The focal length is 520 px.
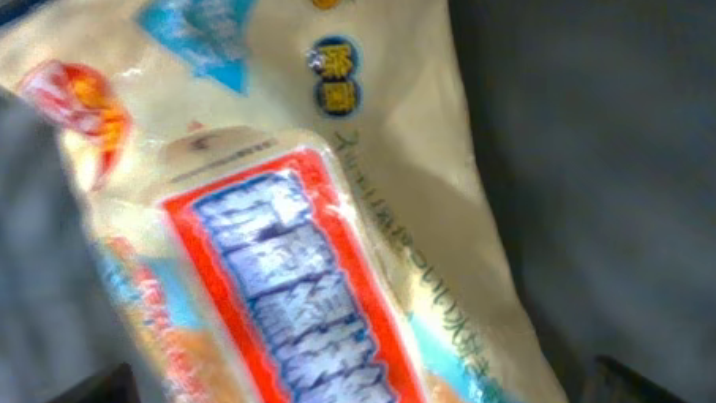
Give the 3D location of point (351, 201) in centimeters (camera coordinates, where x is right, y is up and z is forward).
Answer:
(-0.2, 0.0, 12.8)

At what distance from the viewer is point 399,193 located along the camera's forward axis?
0.136 meters

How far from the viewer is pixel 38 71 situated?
11.8cm

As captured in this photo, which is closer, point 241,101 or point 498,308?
point 241,101

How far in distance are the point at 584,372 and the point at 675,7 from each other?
0.119 m

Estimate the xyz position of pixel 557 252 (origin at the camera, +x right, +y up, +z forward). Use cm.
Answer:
(6.5, -1.6, 16.5)

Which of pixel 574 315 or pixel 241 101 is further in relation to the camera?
pixel 574 315

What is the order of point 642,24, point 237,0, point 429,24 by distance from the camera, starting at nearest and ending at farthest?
point 237,0 < point 429,24 < point 642,24

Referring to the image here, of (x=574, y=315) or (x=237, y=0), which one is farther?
(x=574, y=315)

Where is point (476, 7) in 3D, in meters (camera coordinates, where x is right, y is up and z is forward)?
(0.036, 0.058, 0.154)

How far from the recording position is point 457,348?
13.8 cm

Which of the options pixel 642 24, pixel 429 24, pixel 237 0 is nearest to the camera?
pixel 237 0

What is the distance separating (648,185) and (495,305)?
0.209ft

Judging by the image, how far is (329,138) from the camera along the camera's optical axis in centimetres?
12.4

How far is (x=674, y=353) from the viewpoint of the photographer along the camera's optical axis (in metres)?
0.168

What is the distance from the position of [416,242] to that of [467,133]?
3.4 centimetres

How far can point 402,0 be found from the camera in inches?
4.89

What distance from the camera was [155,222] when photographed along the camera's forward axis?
126 mm

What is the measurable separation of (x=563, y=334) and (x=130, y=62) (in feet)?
0.494

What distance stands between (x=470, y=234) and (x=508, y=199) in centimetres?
2.4

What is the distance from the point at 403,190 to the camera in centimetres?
13.6

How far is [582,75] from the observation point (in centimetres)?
15.6

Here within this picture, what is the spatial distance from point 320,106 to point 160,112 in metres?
0.036
